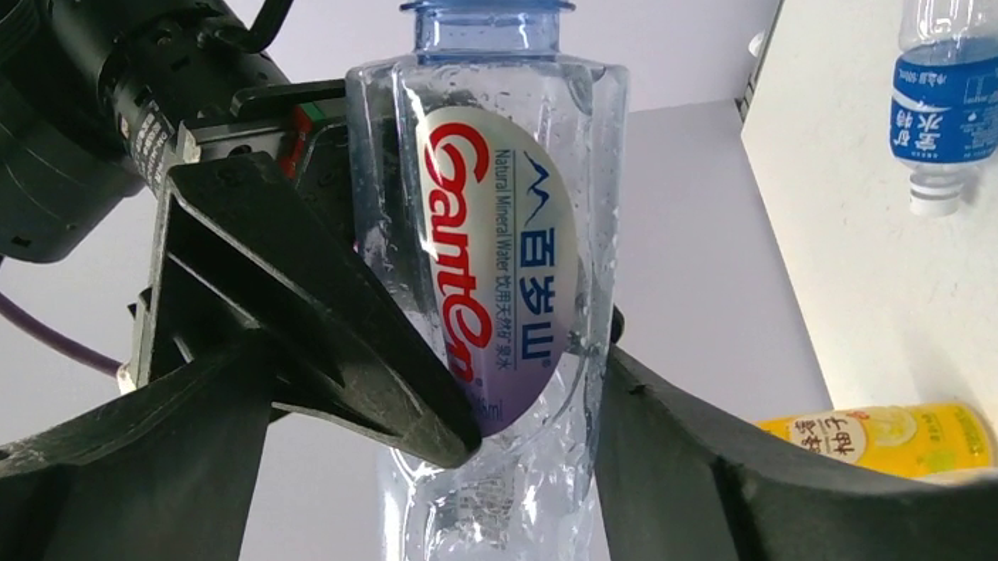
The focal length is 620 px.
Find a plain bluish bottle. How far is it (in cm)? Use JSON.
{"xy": [486, 114], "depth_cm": 9.7}
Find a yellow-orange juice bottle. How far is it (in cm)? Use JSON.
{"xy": [916, 440], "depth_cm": 46.2}
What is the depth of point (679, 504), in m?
0.085
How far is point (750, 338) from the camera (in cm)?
77.5
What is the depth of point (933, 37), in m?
0.388
